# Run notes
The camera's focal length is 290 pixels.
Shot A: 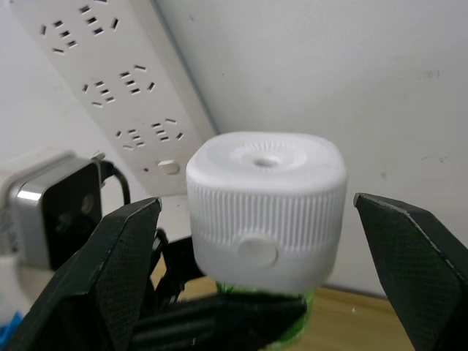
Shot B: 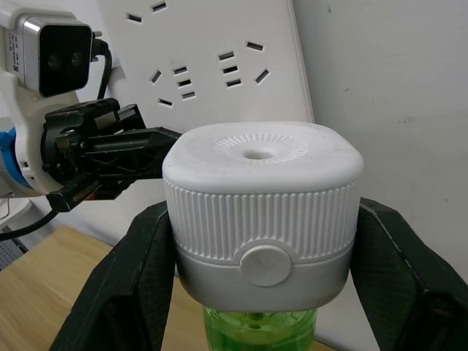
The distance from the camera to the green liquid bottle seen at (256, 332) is 8.8 centimeters.
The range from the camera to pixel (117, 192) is 18.1 centimeters.
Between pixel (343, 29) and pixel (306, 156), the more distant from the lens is pixel (343, 29).
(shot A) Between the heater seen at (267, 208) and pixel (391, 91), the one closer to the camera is the heater seen at (267, 208).
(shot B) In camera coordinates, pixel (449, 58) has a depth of 12.5 centimeters.
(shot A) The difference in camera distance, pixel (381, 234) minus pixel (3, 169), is -2.3 centimeters.
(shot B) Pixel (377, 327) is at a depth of 7.2 centimeters.
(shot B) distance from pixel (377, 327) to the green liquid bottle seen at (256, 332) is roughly 3.5 centimeters
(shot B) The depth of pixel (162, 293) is 7.3 centimeters.
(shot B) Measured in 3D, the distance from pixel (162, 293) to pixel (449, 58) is 15.1 centimeters.
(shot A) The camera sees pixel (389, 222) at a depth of 8.2 centimeters.
